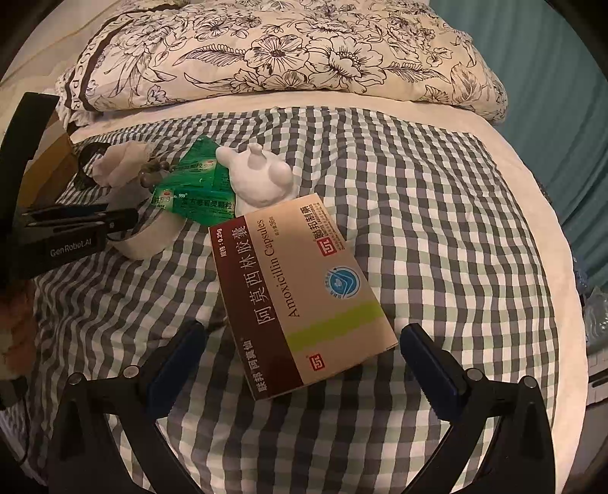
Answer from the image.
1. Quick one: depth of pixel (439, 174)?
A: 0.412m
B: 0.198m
B: 0.198m
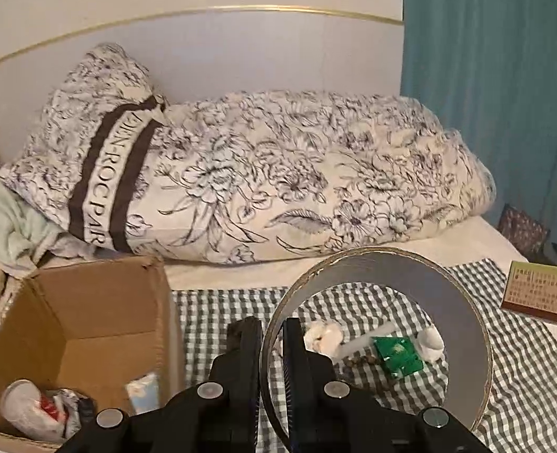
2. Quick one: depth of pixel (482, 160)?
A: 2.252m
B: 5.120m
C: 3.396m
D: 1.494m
D: 1.494m
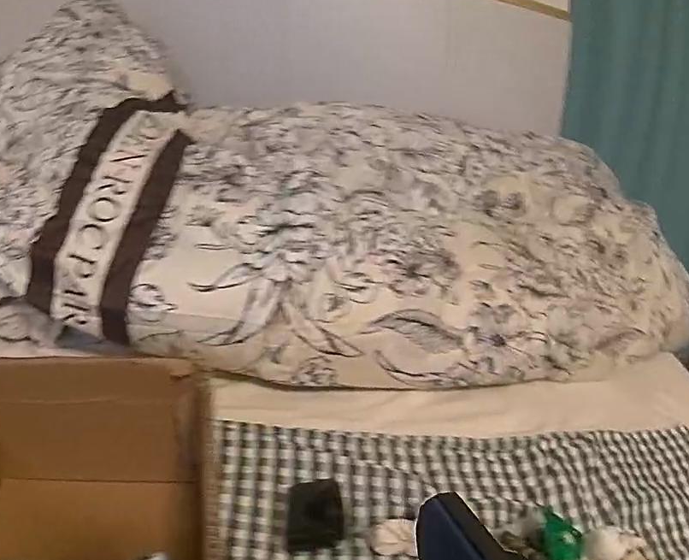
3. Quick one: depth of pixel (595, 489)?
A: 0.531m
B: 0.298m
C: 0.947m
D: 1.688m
A: 0.531m
